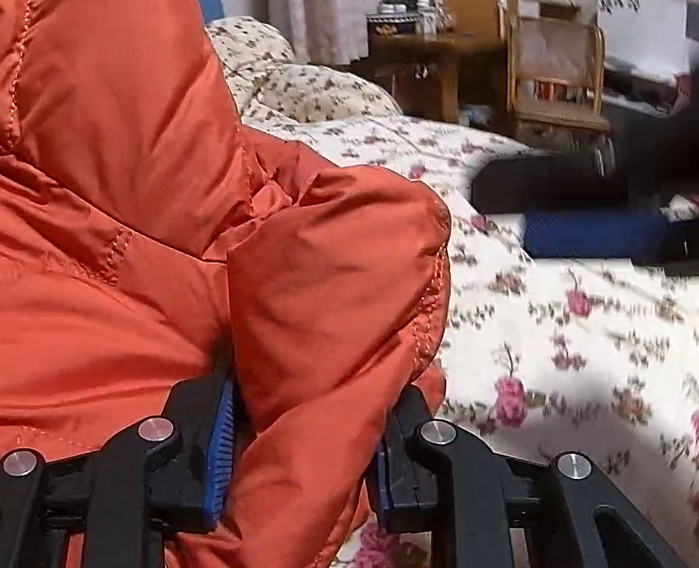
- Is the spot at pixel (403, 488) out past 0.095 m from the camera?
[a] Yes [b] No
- [b] No
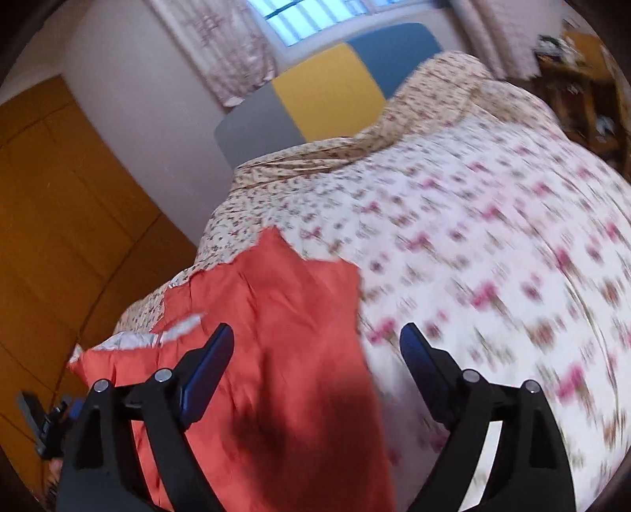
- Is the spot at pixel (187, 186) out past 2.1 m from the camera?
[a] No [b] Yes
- [a] No
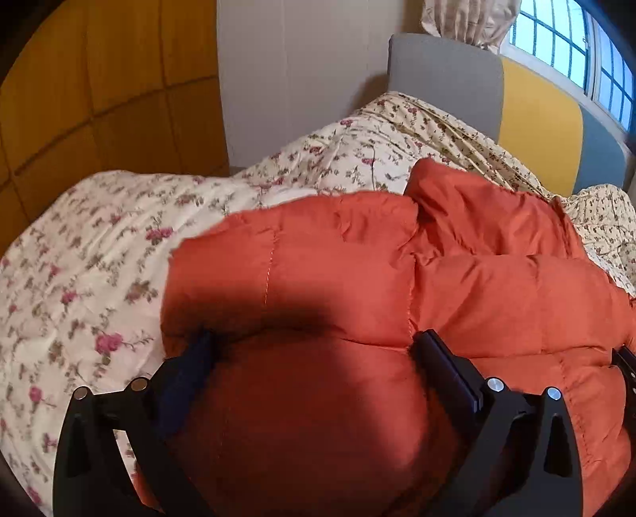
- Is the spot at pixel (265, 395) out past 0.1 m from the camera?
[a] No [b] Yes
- [a] No
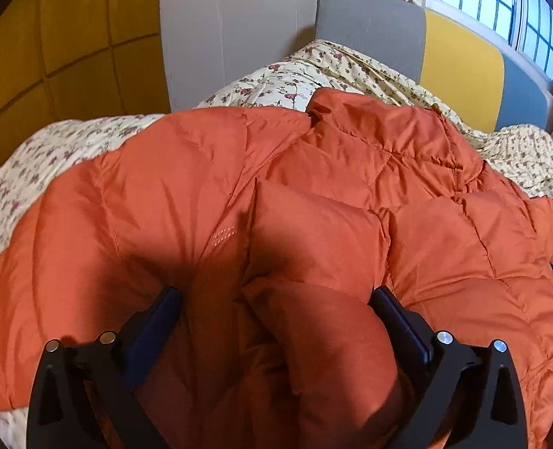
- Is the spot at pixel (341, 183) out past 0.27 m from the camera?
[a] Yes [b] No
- [b] No
